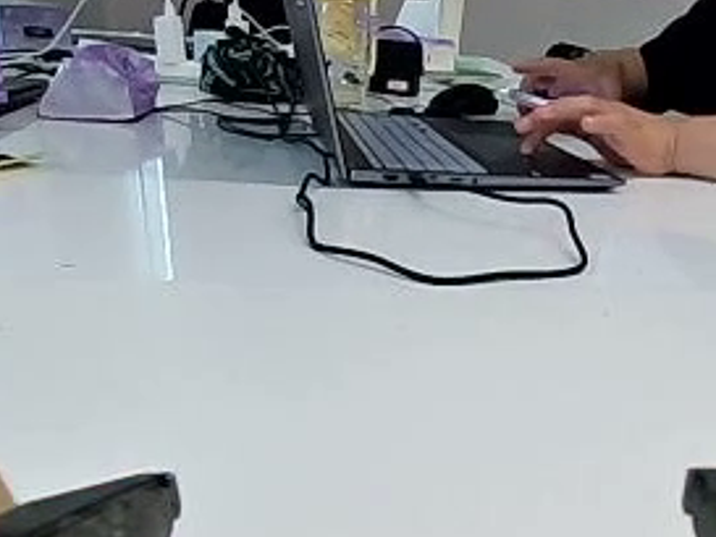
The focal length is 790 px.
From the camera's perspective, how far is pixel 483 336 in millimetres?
374

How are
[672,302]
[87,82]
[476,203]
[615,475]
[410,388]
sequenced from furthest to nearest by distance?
[87,82] > [476,203] > [672,302] > [410,388] > [615,475]

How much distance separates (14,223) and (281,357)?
246 millimetres

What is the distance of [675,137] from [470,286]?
437 mm

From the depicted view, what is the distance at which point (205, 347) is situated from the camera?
352 mm

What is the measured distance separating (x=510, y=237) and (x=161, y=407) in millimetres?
306

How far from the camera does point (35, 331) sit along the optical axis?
0.361 m

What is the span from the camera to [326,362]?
341mm

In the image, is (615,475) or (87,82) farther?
(87,82)

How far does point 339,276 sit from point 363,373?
124 millimetres

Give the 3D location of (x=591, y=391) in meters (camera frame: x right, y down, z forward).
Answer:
(0.097, 0.050, 0.321)

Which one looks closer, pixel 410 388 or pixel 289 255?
pixel 410 388

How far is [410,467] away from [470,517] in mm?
33

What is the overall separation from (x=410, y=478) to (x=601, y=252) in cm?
30.7

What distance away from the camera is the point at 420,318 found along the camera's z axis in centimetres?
39.3

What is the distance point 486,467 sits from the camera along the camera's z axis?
10.31 inches

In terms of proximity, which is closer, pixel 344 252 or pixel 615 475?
pixel 615 475

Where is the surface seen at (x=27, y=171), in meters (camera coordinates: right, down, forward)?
(-0.238, -0.064, 0.646)

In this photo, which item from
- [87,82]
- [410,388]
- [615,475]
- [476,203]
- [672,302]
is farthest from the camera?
[87,82]

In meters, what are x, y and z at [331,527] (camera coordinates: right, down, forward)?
(-0.009, 0.076, 0.228)

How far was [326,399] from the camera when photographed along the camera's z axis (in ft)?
1.013

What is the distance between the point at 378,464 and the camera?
26.3cm

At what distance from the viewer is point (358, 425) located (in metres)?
0.289
